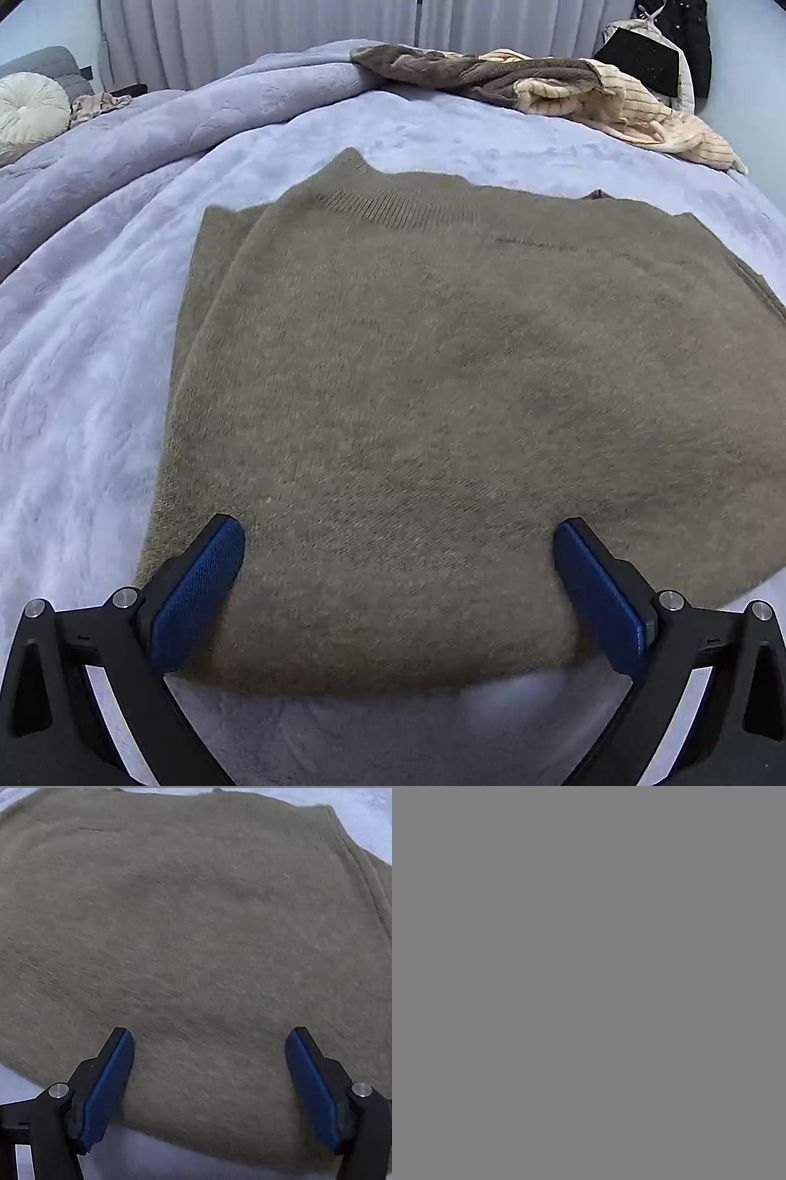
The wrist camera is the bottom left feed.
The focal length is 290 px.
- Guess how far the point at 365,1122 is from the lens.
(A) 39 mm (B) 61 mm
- (B)
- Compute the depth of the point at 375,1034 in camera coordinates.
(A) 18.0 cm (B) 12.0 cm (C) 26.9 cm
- (B)
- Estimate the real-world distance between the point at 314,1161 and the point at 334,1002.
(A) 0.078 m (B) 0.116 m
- (A)
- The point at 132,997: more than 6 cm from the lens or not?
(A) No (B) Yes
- (B)
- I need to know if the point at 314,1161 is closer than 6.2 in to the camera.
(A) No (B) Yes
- (B)
